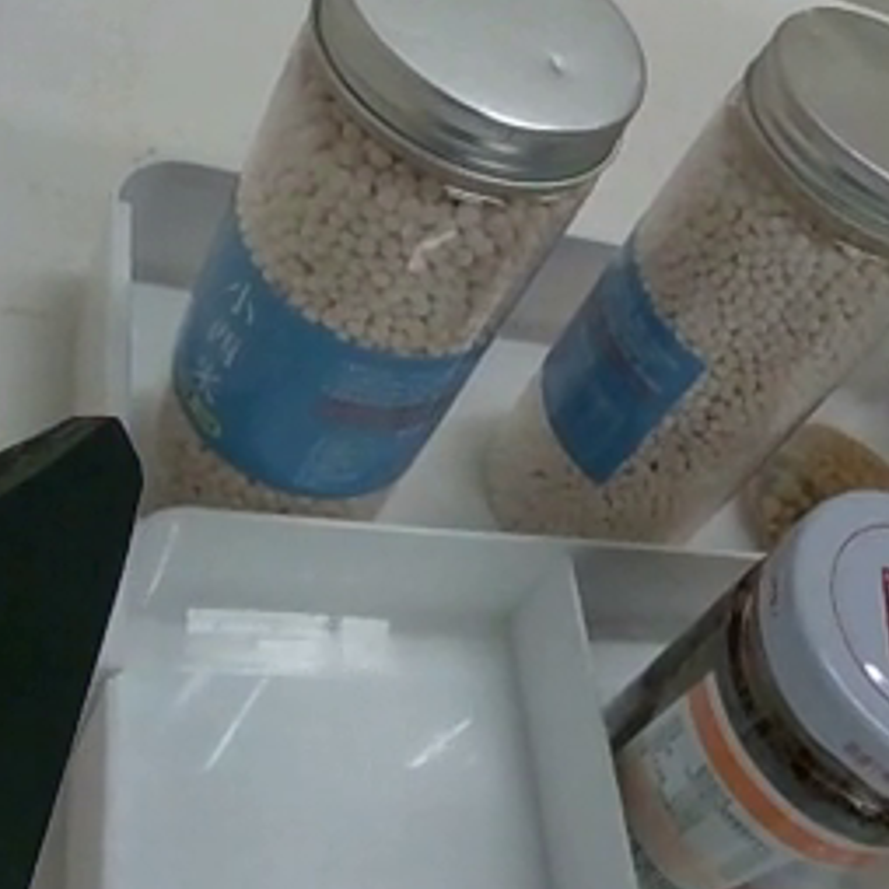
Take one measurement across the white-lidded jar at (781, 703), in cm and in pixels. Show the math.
Actual size ≈ 5.6 cm
Edges: (723, 600), (871, 862)
Size in the image = √((871 - 723)² + (862 - 600)²) = 301 px
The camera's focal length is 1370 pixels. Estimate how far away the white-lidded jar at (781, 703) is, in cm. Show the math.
Depth = focal length · actual size / size in the image = 1370 · 5.6 / 301 = 25.5 cm
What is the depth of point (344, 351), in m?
0.252
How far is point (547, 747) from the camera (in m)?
0.306
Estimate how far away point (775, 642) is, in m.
0.250
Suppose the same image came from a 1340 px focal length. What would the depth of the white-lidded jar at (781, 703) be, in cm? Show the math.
Depth = focal length · actual size / size in the image = 1340 · 5.6 / 301 = 24.9 cm
